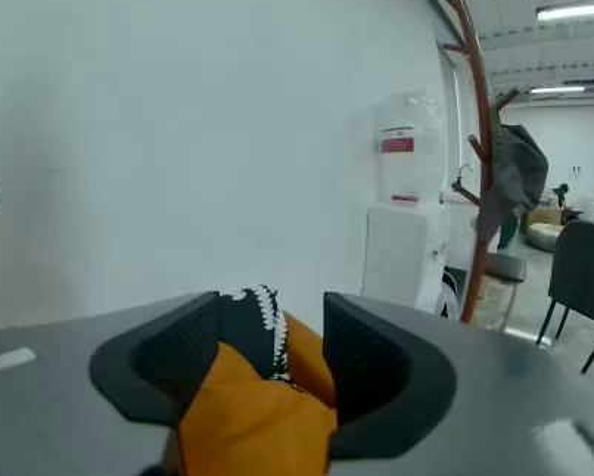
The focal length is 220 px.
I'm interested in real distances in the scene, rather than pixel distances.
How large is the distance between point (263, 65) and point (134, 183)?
48.5cm

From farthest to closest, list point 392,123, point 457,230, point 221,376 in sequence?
point 457,230, point 392,123, point 221,376

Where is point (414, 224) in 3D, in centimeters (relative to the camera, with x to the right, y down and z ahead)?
(45.5, -3.7, 82.7)

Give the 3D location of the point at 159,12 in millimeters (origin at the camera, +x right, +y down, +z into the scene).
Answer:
(-330, -535, 303)

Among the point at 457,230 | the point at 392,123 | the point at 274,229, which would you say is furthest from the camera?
the point at 457,230

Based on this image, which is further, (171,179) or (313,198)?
(313,198)

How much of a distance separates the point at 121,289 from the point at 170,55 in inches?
22.89

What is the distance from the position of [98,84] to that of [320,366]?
84.6 cm

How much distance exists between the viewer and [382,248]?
967 millimetres

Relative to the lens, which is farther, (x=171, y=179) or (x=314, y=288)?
(x=314, y=288)

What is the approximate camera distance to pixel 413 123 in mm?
763

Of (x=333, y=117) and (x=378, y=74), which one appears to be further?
(x=378, y=74)

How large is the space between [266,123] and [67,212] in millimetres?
553

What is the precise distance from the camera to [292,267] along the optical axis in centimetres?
76.5

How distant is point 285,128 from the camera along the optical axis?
2.027 ft

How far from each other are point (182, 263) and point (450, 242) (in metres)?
1.955

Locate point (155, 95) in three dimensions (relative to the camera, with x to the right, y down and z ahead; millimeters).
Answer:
(-322, -314, 375)

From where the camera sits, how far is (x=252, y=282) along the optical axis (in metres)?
0.675

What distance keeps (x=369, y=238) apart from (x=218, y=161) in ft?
2.453

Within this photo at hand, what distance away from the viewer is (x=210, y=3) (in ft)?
1.194

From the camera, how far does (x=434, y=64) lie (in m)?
1.333

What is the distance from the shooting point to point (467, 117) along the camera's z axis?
2553 millimetres

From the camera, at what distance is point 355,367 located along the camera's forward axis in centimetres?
9.4
